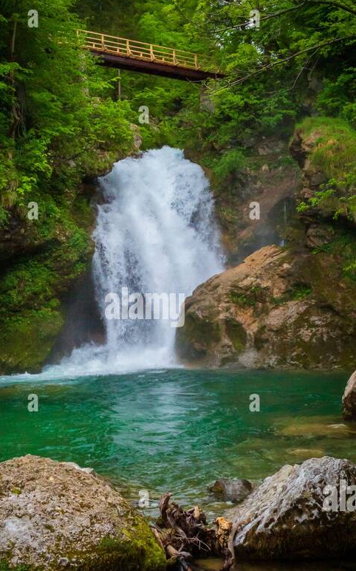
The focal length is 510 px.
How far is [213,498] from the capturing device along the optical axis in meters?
5.65

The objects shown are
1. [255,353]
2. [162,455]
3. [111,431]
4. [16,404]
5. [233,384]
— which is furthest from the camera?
[255,353]

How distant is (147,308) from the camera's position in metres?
19.5

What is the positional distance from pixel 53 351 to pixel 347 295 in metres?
9.91

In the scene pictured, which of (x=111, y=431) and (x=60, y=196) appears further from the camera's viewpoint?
(x=60, y=196)

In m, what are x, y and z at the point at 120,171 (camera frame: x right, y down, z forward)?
(-2.51, -4.81, 22.46)

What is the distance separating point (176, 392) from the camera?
1299 cm

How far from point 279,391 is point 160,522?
852 cm

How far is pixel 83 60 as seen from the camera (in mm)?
19195

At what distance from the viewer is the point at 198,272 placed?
69.2ft

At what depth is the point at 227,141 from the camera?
76.9ft

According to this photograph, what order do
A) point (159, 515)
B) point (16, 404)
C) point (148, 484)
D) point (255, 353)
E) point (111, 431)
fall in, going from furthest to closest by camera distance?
point (255, 353) > point (16, 404) > point (111, 431) > point (148, 484) > point (159, 515)

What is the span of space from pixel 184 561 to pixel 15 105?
50.3 ft

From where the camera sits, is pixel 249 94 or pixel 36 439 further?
pixel 249 94

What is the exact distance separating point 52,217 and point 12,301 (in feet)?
10.4

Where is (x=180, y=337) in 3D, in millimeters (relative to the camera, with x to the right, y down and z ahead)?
(64, 1969, 18646)

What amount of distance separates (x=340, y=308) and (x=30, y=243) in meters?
10.1

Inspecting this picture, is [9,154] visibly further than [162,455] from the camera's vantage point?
Yes

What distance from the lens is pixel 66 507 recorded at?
12.8 ft

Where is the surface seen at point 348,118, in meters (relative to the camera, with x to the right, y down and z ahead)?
(5.66, -5.48, 18.28)

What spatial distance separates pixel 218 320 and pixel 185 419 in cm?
811

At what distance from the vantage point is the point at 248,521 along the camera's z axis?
14.6 feet

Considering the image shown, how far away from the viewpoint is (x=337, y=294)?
54.6 feet
